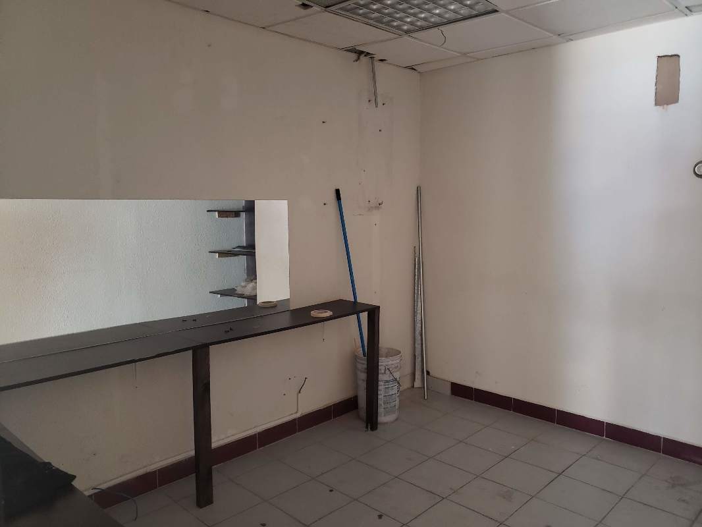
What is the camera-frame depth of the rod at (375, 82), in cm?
358.7
